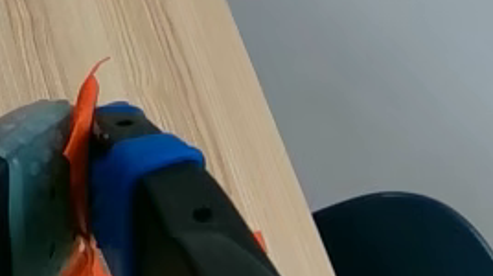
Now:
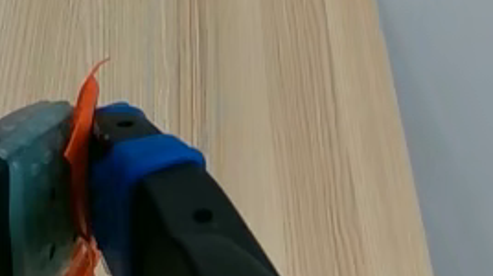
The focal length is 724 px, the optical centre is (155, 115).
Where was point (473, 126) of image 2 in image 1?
out of view
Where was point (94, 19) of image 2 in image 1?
out of view
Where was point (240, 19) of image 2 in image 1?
out of view
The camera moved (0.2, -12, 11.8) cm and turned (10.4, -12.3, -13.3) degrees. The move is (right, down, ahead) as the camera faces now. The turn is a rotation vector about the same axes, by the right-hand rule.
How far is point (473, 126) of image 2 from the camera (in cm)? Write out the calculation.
Same point in image 1: out of view, so can't triangulate
Estimated depth ~ 81.8 cm
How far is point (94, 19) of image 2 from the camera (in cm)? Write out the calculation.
Same point in image 1: out of view, so can't triangulate
Estimated depth ~ 56.4 cm
